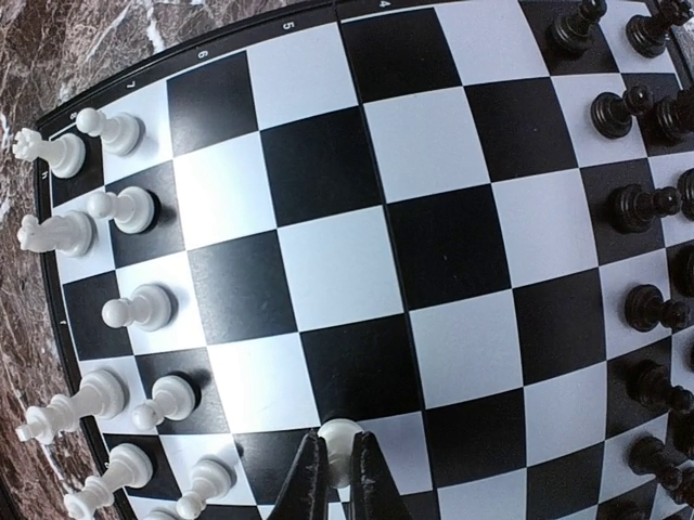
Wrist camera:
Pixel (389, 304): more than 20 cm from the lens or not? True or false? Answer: false
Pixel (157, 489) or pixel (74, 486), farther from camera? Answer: pixel (74, 486)
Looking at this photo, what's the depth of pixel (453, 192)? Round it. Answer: ~10 cm
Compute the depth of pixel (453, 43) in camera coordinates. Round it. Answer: ~10 cm
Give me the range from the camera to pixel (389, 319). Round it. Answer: ~11 cm
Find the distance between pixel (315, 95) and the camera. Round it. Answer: ~11 cm
